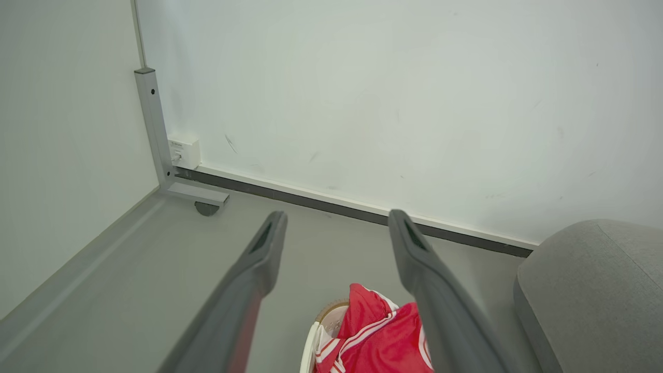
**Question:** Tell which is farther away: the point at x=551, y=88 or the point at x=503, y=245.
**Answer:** The point at x=503, y=245.

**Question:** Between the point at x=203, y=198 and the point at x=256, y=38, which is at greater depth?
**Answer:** The point at x=203, y=198.

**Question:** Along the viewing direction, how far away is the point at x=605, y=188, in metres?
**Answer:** 0.702 m.

